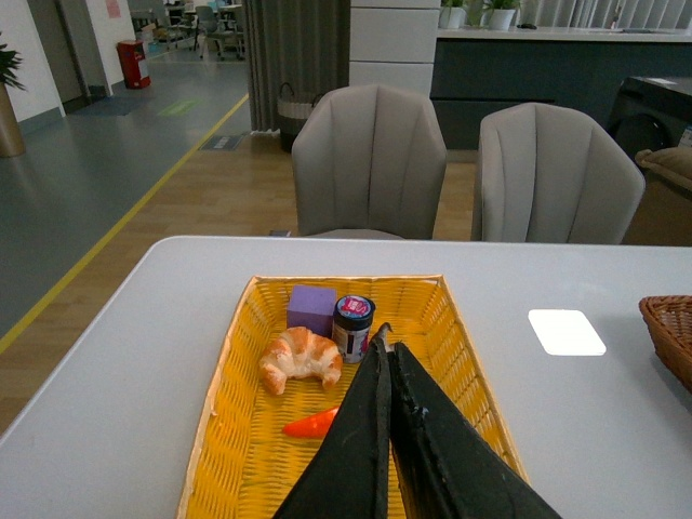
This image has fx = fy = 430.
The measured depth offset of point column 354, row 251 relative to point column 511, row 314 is 16 centimeters.
